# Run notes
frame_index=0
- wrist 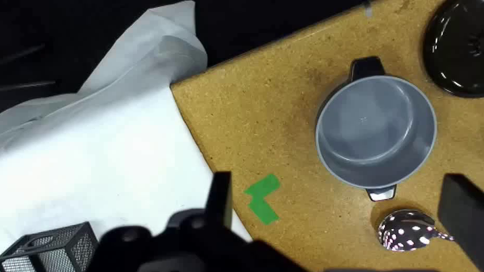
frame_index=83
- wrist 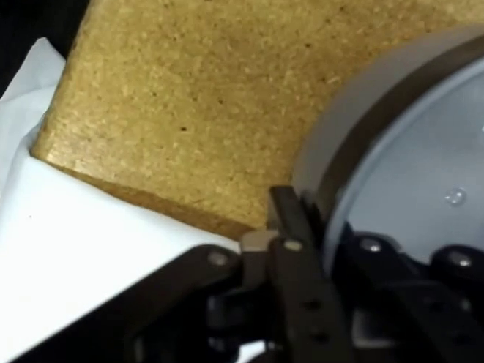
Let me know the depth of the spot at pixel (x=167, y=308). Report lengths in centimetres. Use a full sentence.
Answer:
The camera depth at the spot at pixel (x=167, y=308) is 10.3 centimetres.
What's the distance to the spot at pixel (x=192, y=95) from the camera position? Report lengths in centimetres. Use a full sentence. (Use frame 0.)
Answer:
The depth of the spot at pixel (x=192, y=95) is 46.6 centimetres.
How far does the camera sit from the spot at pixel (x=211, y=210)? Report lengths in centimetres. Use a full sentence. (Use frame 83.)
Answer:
The z-distance from the camera to the spot at pixel (x=211, y=210) is 21.7 centimetres.
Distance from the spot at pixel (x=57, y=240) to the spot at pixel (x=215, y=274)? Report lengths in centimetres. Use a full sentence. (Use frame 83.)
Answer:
The direct distance between the spot at pixel (x=215, y=274) and the spot at pixel (x=57, y=240) works out to 11.6 centimetres.
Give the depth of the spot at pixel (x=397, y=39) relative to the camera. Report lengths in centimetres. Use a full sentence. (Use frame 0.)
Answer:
From where the picture was taken, the spot at pixel (x=397, y=39) is about 42.2 centimetres away.
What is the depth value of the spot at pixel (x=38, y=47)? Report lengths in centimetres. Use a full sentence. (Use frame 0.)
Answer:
The distance between the lens and the spot at pixel (x=38, y=47) is 117.5 centimetres.
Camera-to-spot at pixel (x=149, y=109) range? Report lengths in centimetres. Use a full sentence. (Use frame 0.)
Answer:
The spot at pixel (x=149, y=109) has a depth from the camera of 47.6 centimetres.
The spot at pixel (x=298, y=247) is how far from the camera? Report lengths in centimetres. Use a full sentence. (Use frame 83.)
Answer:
Seen from the camera, the spot at pixel (x=298, y=247) lies at a depth of 12.9 centimetres.
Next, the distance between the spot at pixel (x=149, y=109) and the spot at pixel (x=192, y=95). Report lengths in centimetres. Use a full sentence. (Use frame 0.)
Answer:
Between the spot at pixel (x=149, y=109) and the spot at pixel (x=192, y=95), the distance is 5.7 centimetres.
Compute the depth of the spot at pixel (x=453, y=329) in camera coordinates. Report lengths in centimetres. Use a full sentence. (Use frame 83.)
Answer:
The camera is separated from the spot at pixel (x=453, y=329) by 9.5 centimetres.
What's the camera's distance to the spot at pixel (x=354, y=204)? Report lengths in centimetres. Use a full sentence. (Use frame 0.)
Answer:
Relative to the camera, the spot at pixel (x=354, y=204) sits at a depth of 49.5 centimetres.
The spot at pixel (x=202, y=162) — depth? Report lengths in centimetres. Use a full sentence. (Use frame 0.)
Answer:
The spot at pixel (x=202, y=162) lies at roughly 49.0 centimetres from the camera.
